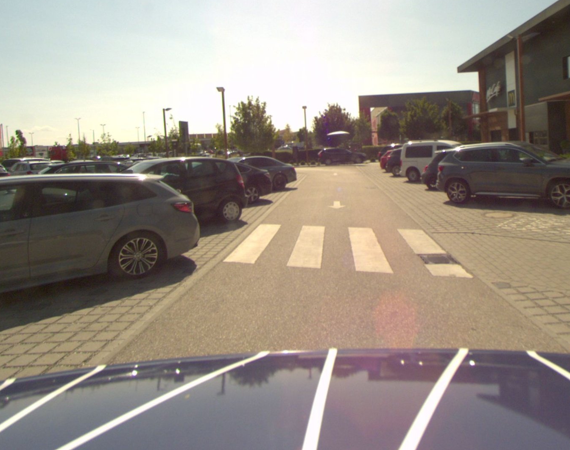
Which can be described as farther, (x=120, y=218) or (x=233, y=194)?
(x=233, y=194)

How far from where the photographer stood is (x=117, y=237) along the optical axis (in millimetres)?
5310

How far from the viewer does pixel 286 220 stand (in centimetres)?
1009

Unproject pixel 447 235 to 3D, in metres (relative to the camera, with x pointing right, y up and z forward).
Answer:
(3.36, -0.21, 7.72)

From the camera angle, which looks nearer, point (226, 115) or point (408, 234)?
point (408, 234)

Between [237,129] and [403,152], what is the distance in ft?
39.3

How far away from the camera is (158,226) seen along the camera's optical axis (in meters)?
5.58

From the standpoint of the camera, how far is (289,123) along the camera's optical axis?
72334 millimetres

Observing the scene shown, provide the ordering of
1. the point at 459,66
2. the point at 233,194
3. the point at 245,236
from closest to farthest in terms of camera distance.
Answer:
1. the point at 245,236
2. the point at 233,194
3. the point at 459,66

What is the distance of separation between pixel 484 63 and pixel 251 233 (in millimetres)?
33802

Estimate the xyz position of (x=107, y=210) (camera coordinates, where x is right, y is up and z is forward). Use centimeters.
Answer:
(-232, 24, 552)

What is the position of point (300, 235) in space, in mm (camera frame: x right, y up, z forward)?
(382, -186, 8354)

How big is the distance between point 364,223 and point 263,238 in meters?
2.60

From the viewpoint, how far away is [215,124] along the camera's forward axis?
244 ft

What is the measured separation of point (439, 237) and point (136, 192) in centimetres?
556

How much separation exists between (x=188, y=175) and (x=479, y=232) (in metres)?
7.04

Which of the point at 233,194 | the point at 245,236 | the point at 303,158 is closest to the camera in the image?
the point at 245,236

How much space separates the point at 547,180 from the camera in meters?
8.27

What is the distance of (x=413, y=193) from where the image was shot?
44.9ft

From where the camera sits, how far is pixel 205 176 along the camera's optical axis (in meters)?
10.3

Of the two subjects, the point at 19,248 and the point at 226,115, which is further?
the point at 226,115

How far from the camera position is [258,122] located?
81.7 feet

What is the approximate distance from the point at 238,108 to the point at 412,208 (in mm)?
17882
